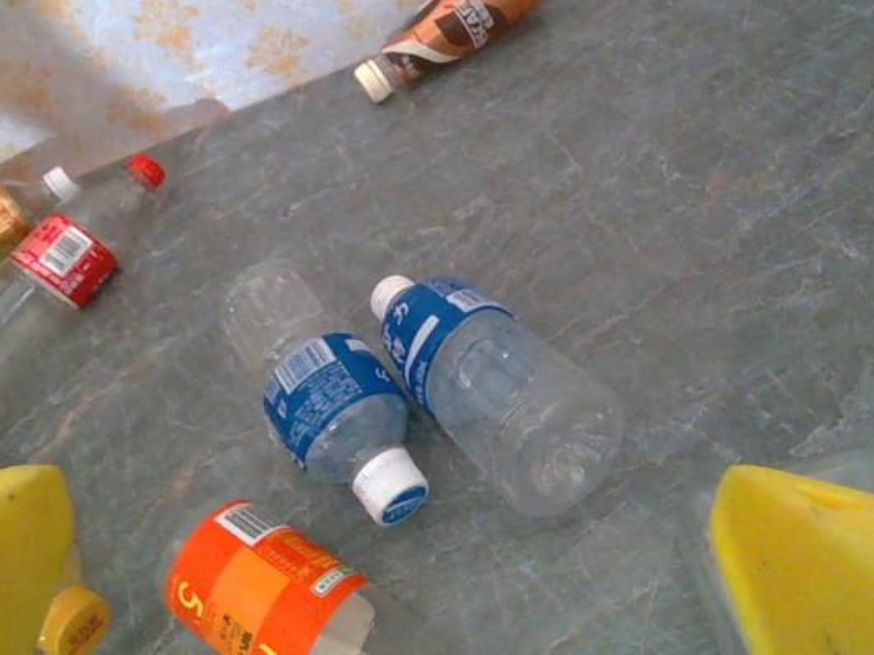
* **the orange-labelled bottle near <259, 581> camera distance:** 268 mm
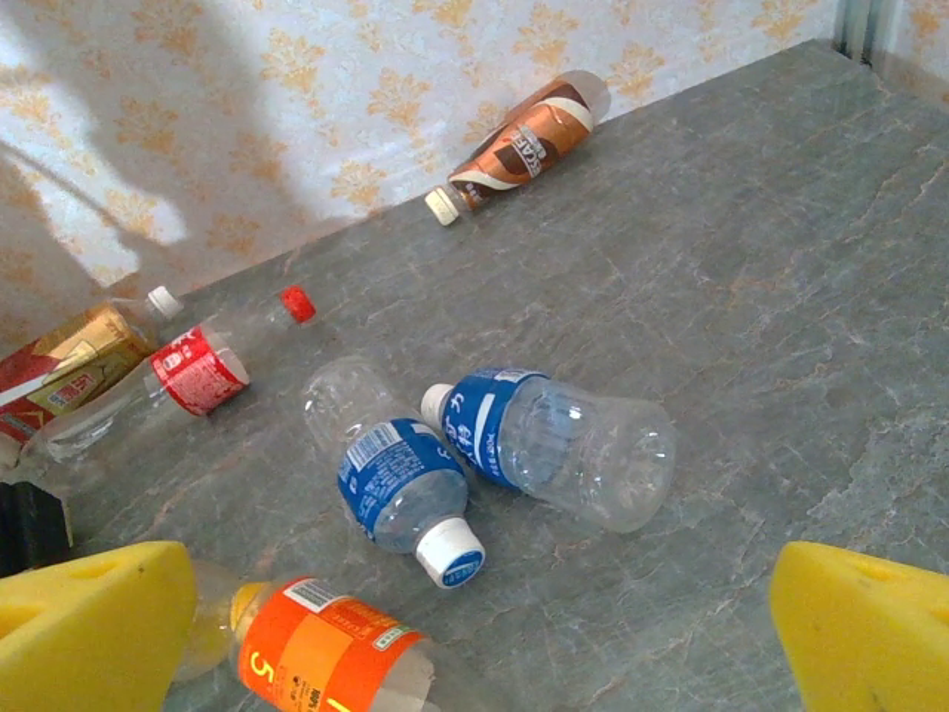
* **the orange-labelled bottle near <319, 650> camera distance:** 261 mm
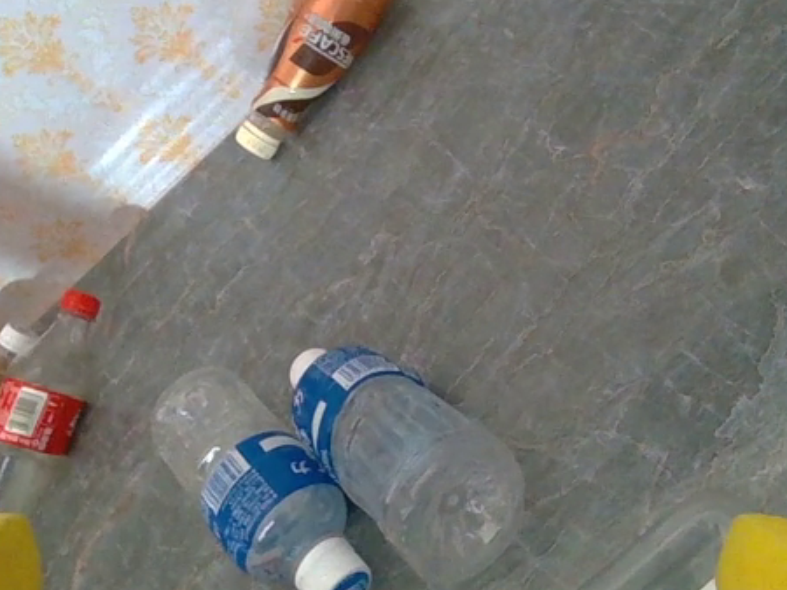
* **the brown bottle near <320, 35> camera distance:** 486 mm
